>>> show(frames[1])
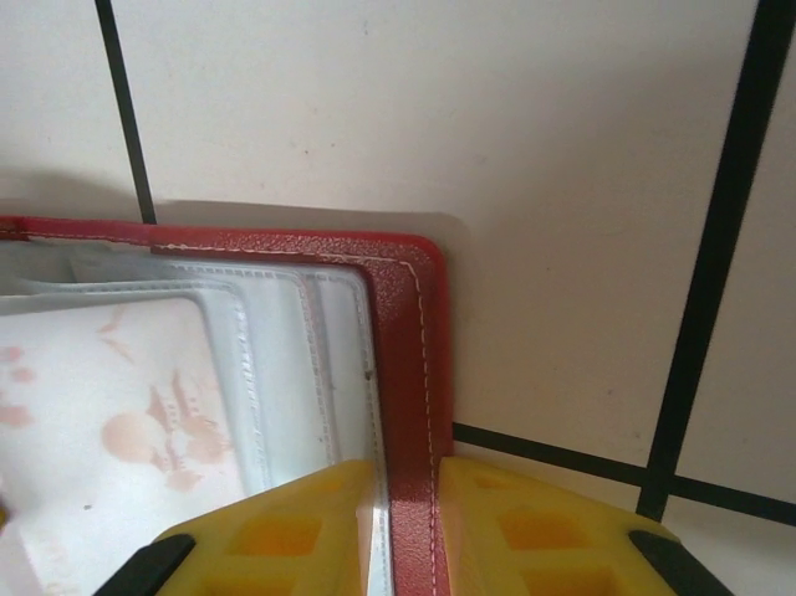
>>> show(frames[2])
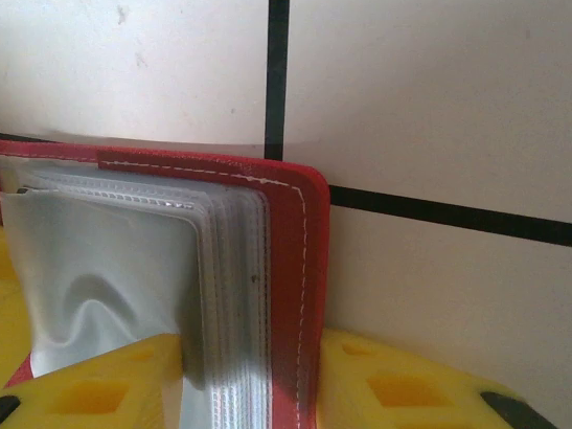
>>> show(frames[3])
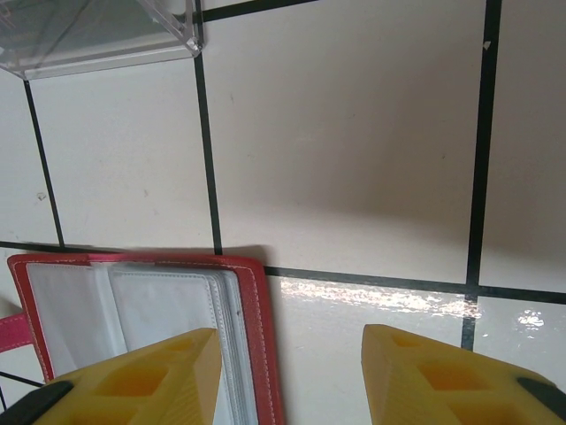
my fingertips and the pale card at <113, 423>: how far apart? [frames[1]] Distance is 5.8 centimeters.
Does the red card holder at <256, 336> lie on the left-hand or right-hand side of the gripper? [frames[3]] Left!
